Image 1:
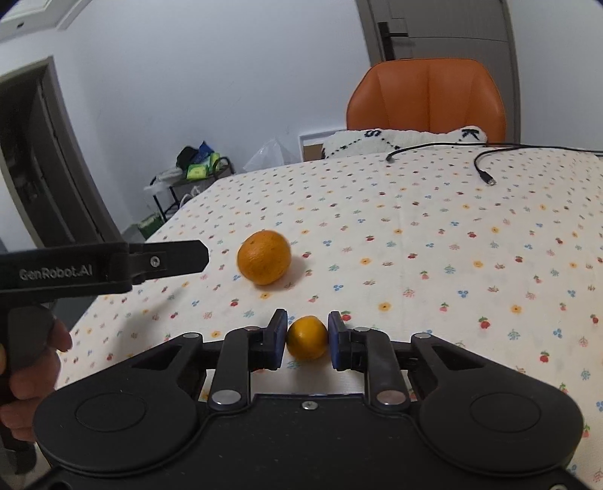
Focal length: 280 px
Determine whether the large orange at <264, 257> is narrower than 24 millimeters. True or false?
False.
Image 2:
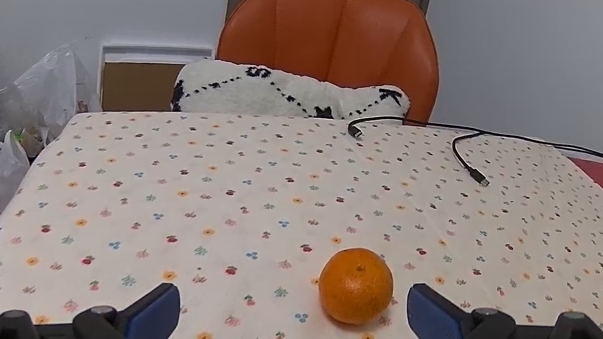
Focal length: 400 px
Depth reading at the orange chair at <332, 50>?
Roughly 878 millimeters.
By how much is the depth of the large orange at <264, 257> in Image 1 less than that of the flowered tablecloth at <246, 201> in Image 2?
102 millimeters.
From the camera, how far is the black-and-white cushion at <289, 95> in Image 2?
Roughly 786 millimeters.
